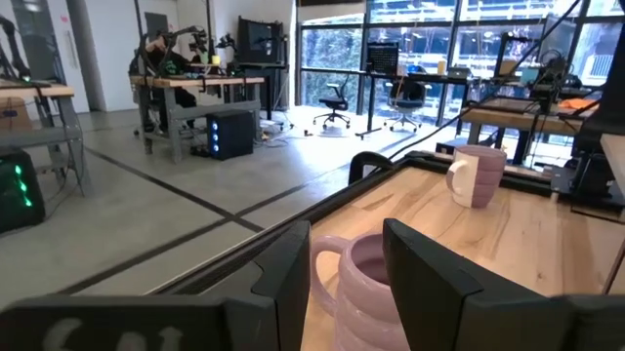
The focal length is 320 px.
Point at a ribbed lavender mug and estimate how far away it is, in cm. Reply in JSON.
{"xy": [476, 170], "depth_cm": 54.7}
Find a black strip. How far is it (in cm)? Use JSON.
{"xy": [150, 253], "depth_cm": 175.5}
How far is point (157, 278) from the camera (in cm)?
156.6
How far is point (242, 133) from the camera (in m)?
3.30
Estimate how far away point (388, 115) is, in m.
4.84
